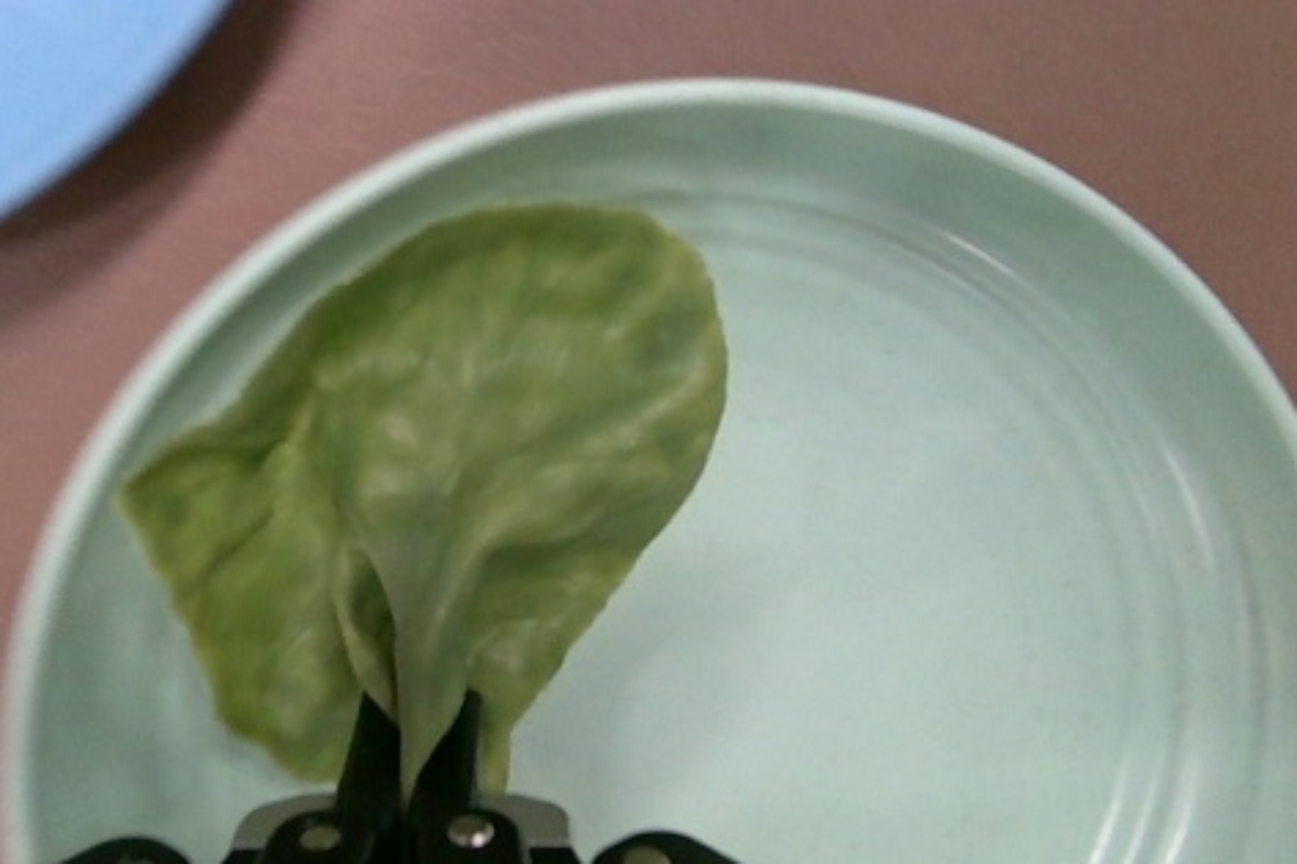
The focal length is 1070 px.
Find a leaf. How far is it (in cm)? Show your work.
Pixel: (459, 464)
Opposite edges: (247, 739), (589, 203)
Apparent size = sqrt((589 - 247)^2 + (739 - 203)^2) = 636 px
Actual size ≈ 9.1 cm
Depth = focal length * actual size / apparent size = 1070 * 9.1 / 636 = 15.3 cm
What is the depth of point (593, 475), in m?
0.153
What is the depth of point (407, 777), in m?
0.135
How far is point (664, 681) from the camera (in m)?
0.172
